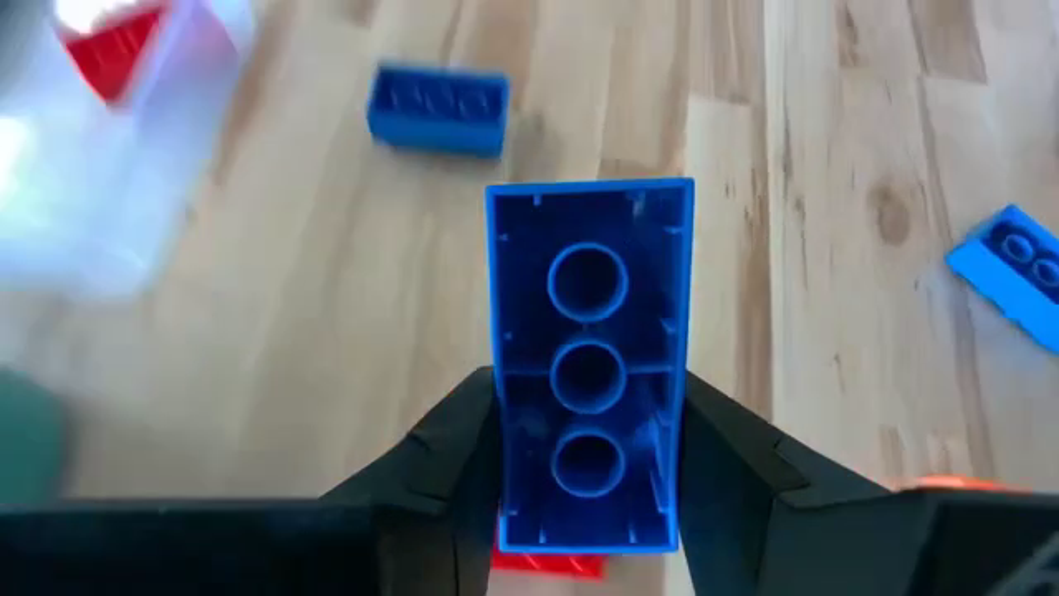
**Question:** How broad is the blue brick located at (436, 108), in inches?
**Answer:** 1.5 inches

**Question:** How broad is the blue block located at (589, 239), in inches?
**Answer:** 1.2 inches

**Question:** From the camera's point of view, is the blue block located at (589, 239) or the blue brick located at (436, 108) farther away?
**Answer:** the blue brick

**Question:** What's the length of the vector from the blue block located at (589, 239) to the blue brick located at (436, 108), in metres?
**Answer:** 0.187 metres

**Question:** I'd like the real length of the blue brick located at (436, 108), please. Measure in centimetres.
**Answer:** 6.3 centimetres

